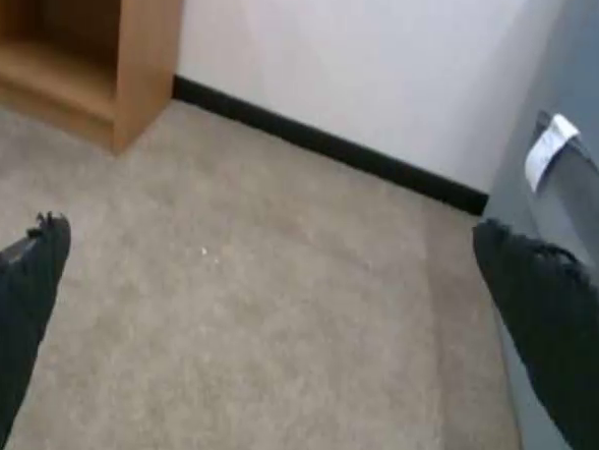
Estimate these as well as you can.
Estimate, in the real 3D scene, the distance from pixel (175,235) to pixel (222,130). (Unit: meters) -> It comes to 0.408 m.
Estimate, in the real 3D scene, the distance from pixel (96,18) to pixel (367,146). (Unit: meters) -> It comes to 0.743 m.
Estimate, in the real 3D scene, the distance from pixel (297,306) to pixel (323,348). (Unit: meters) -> It comes to 0.080 m.
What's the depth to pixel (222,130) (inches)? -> Pixel (222,130) sits about 49.5 in away.
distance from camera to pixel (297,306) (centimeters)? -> Around 86.1 cm.
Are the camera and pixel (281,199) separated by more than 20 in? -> Yes.
